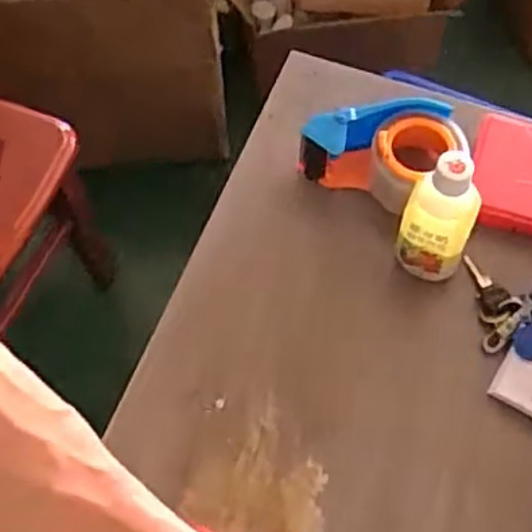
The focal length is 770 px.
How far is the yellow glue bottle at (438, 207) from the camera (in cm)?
67.0
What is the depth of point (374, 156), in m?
0.720
